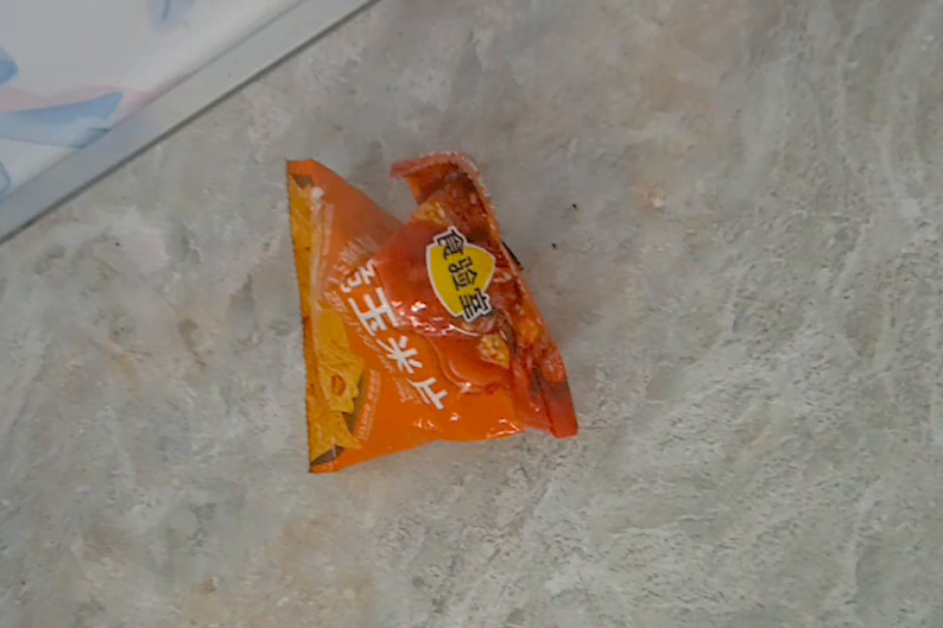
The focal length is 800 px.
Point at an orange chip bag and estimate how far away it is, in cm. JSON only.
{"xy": [431, 324], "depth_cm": 29.3}
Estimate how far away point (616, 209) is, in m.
0.345
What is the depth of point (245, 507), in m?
0.387
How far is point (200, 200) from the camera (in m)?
0.426
